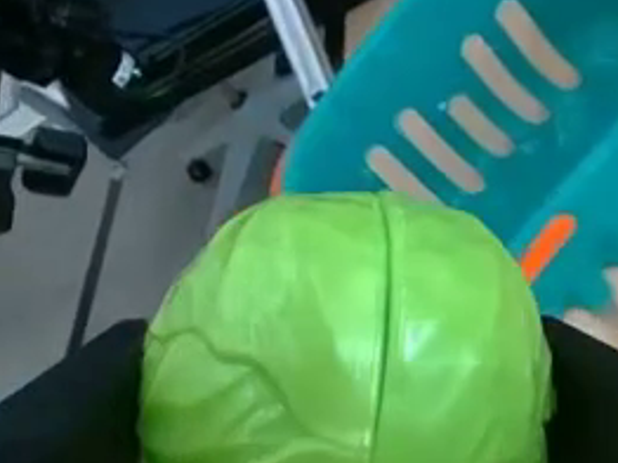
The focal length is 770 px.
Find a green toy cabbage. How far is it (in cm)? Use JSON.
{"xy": [345, 383], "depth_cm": 8.2}
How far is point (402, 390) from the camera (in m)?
0.082
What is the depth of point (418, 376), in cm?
8.2
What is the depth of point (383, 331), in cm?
8.3
